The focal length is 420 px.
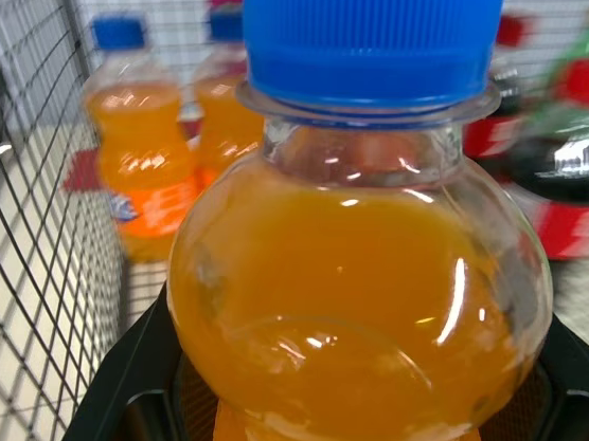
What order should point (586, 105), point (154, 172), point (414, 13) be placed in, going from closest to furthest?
point (414, 13) < point (586, 105) < point (154, 172)

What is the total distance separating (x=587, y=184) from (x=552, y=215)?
2.2 cm

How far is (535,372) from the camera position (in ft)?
0.210

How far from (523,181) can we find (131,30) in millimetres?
233

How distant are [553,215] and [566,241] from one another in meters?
0.019

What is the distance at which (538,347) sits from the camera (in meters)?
0.064

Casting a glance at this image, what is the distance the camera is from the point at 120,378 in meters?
0.062

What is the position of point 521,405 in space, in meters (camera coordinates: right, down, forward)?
(0.036, 0.030, 0.066)

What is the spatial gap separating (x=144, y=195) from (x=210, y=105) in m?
0.073

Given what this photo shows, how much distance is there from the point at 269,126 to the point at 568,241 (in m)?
0.218

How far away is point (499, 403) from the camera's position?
2.42 inches

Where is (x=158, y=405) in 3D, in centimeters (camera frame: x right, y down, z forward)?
(-2.0, 2.7, 6.0)

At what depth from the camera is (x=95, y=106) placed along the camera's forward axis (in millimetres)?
250

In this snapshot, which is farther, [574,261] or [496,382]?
[574,261]

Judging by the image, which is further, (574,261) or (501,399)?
(574,261)

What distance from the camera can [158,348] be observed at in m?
0.066

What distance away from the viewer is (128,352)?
0.066 metres

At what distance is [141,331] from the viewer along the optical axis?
0.229 ft

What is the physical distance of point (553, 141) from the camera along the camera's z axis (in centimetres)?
21.3

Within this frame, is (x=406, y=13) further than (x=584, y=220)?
No

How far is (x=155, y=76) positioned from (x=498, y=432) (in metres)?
0.256

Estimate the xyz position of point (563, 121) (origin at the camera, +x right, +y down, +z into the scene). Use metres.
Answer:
(0.135, -0.050, 0.209)

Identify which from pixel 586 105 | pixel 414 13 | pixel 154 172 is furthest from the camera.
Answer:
pixel 154 172
